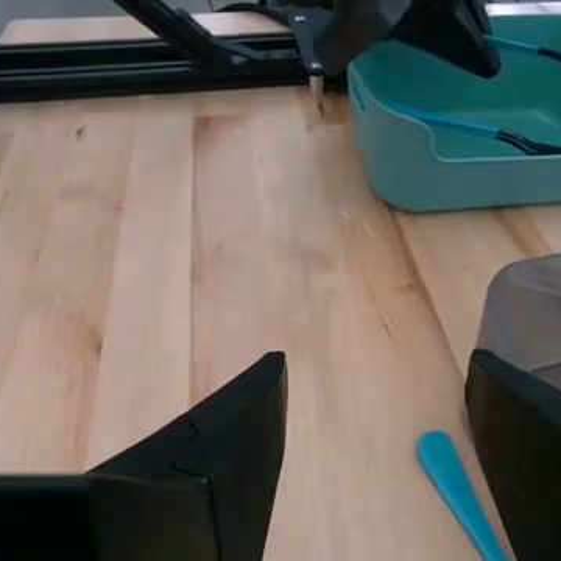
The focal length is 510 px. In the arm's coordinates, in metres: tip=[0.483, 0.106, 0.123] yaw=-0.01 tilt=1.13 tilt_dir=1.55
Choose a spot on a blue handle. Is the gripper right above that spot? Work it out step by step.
Blue handle: at (465, 491)
Spot straight below the gripper: (355, 559)
Error right in the image ≈ 0.050 m
Error up in the image ≈ 0.026 m
Image right, in the arm's axes = (cos(yaw), sin(yaw)) = (cos(-0.01), sin(-0.01)) = (1.000, -0.010)
Image up, in the arm's axes = (-sin(yaw), cos(yaw)) = (0.010, 1.000)
Move = error right × image right + error up × image up = 0.050 × (1.000, -0.010) + 0.026 × (0.010, 1.000) = (0.050, 0.025) m
New position = tip + move = (0.483, 0.106) + (0.050, 0.025) = (0.533, 0.131) m
Length of the move = √(0.050² + 0.025²) = 0.056 m
Lined up (within 0.02 m)? 0.056 ≥ 0.02, so no
